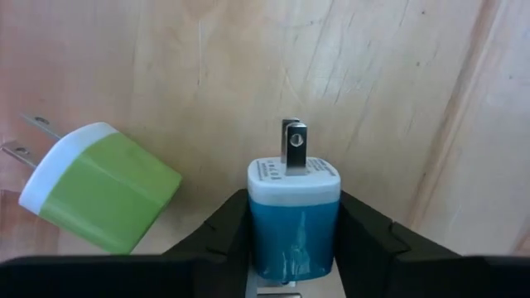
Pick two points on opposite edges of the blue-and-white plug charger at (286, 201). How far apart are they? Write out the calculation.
Real size ≈ 2.7 cm
Opposite edges: (250, 203), (339, 199)
Size in the image = sqrt((339 - 250)^2 + (203 - 199)^2) = 89 px
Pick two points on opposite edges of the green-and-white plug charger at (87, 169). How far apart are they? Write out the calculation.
Real size ≈ 3.2 cm
Opposite edges: (52, 222), (115, 129)
Size in the image = sqrt((115 - 52)^2 + (222 - 129)^2) = 112 px
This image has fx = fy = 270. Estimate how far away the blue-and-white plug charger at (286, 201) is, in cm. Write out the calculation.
Distance from the camera = focal length * real size / size in the image = 270 * 2.7 / 89 = 8.2 cm
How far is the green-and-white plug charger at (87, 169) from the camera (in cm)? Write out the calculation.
Distance from the camera = focal length * real size / size in the image = 270 * 3.2 / 112 = 7.7 cm
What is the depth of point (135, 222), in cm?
7.8
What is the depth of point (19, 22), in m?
0.087
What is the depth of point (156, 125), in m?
0.098
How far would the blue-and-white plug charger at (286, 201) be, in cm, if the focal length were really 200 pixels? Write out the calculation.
Distance from the camera = focal length * real size / size in the image = 200 * 2.7 / 89 = 6.1 cm
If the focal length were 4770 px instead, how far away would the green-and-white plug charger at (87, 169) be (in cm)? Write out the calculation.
Distance from the camera = focal length * real size / size in the image = 4770 * 3.2 / 112 = 136.3 cm
